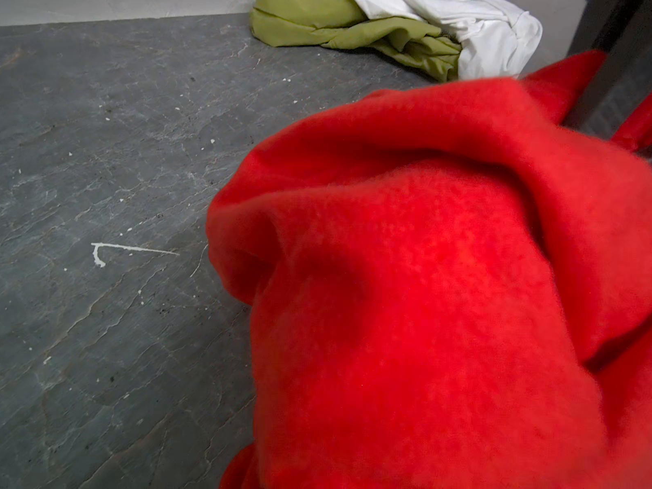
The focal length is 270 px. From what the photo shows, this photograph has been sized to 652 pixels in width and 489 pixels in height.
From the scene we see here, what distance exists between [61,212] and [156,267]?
0.326ft

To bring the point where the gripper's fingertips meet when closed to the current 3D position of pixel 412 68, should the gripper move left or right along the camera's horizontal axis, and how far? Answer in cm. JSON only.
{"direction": "right", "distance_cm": 16.8}

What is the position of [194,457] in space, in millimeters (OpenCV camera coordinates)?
(-83, 126, 181)

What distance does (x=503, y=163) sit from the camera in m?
0.059

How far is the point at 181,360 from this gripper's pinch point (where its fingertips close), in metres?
0.159

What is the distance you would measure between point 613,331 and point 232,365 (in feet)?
0.697

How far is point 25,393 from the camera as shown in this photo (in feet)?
0.601

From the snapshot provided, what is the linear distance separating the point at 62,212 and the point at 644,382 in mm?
362

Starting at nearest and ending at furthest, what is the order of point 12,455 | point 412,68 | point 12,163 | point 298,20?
point 12,455, point 12,163, point 298,20, point 412,68

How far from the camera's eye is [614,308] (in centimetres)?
6.1

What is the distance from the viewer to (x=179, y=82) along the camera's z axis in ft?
1.216

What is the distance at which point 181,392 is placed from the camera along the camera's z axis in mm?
197

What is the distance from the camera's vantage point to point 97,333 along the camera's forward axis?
0.207 meters

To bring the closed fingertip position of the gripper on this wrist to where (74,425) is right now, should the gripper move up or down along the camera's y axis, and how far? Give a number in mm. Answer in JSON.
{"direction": "down", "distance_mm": 58}

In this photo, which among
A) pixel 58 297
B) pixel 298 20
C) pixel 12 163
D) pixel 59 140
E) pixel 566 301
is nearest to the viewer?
pixel 566 301

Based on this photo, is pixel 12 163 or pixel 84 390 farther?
pixel 12 163

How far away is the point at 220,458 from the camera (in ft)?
0.599

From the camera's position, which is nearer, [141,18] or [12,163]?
[12,163]

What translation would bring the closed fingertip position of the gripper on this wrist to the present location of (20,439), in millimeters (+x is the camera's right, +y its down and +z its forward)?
(-184, 61, 77)

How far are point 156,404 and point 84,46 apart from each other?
44.7 centimetres

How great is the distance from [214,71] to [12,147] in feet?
0.787

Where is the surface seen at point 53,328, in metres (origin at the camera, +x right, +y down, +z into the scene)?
(-0.194, 0.056, 0.204)

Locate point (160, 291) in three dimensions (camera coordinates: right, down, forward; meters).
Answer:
(-0.135, 0.036, 0.229)

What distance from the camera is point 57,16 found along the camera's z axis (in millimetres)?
406

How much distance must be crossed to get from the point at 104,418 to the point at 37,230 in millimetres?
162

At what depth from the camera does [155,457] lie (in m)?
0.178

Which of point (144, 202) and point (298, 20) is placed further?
point (298, 20)
